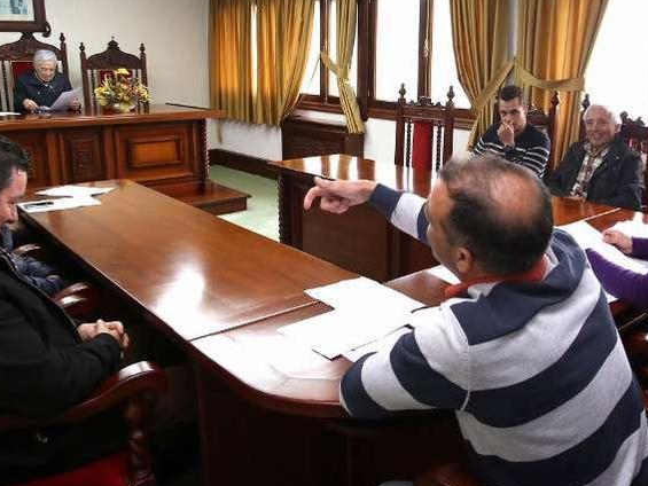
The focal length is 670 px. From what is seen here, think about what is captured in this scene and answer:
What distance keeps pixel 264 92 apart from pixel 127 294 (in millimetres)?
5629

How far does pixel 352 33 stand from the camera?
6008mm

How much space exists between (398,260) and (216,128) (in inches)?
212

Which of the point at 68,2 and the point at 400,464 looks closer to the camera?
the point at 400,464

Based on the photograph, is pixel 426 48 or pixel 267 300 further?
pixel 426 48

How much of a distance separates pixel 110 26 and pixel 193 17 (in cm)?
100

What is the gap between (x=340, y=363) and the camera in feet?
4.40

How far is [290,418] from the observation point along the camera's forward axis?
5.61 feet

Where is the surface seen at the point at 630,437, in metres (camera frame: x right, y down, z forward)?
(0.49, 0.31, 1.07)

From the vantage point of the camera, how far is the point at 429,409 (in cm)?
116

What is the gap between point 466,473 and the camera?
1087 millimetres

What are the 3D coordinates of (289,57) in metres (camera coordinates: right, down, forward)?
(-0.34, -1.84, 6.68)

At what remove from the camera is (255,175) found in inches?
289

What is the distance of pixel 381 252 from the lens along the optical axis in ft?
10.4

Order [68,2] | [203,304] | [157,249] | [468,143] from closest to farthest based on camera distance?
[203,304] < [157,249] < [468,143] < [68,2]

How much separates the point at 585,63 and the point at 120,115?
334 centimetres

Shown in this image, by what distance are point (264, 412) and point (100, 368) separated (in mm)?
461

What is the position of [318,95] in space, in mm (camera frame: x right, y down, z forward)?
(-58, -1489, 6812)

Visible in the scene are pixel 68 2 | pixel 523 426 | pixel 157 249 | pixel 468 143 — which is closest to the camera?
pixel 523 426

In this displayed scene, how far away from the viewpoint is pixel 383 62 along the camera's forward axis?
6025mm

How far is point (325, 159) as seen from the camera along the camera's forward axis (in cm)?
392

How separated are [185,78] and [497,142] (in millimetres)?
5096

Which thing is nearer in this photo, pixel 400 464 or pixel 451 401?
pixel 451 401
